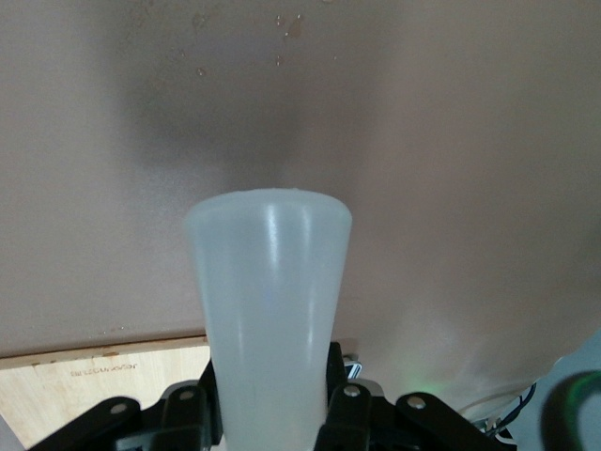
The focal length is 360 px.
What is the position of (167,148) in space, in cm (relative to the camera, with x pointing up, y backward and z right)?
(6.2, -28.9, -10.8)

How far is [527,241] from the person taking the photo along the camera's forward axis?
50.5 centimetres

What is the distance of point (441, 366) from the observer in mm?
725

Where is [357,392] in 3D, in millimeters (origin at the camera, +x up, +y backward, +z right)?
(-52, -115, 17)

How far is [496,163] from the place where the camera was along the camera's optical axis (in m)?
0.390

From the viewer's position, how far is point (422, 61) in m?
0.294

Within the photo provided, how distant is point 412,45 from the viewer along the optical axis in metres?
0.284

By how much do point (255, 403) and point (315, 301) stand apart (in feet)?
0.126

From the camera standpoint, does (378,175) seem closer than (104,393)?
Yes

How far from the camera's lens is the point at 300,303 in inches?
4.79

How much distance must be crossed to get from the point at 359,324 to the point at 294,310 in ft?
1.440

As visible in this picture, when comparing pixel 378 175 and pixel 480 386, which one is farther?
pixel 480 386

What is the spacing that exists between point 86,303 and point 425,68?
1.299ft

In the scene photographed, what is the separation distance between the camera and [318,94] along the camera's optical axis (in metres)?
0.291

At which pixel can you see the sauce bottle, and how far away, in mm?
(270,320), 119 mm

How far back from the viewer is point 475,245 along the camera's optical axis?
0.481m

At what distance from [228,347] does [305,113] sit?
0.730 feet

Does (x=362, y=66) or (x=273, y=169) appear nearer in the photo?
(x=362, y=66)
